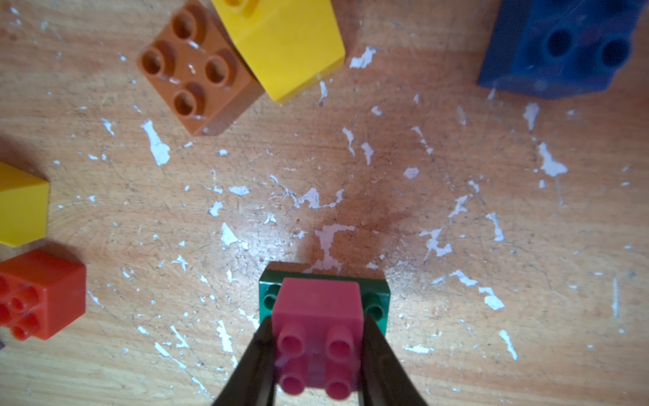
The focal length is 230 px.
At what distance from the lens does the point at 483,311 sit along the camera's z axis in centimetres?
11.6

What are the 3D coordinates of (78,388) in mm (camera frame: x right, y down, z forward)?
(-162, 120, 154)

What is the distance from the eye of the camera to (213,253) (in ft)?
0.40

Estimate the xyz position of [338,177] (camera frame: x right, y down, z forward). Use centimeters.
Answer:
(1.0, -0.9, 10.7)

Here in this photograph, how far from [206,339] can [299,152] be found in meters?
0.12

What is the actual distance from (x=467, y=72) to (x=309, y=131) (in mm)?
69

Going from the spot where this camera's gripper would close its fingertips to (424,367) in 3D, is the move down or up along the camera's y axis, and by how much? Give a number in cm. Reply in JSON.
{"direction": "down", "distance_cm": 3.8}

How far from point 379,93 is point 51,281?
0.18 m

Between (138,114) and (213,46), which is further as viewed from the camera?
(138,114)

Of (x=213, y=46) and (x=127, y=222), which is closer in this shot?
(x=213, y=46)

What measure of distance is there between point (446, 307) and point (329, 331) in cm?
7.7

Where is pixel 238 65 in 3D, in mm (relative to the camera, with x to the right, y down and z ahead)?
(-28, -44, 82)

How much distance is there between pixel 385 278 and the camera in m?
0.12

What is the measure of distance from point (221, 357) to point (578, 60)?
0.673ft

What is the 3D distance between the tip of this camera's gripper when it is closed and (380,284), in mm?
35

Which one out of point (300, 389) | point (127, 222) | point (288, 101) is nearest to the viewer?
point (300, 389)

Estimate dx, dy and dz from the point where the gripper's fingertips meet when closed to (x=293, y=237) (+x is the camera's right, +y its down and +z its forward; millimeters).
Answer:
(-13, -32, 20)

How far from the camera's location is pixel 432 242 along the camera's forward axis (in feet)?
0.36

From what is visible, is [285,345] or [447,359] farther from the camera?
[447,359]

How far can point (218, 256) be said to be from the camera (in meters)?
0.12

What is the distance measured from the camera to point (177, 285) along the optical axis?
5.03 inches

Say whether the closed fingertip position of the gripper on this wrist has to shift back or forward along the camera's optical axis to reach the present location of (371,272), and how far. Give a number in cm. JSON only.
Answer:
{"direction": "forward", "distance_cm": 2.1}

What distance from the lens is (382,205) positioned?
4.24 inches

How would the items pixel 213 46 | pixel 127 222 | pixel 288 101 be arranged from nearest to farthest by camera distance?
pixel 213 46, pixel 288 101, pixel 127 222

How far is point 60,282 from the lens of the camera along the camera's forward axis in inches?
4.65

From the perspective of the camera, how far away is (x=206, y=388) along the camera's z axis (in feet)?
0.47

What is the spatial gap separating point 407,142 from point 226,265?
0.11 meters
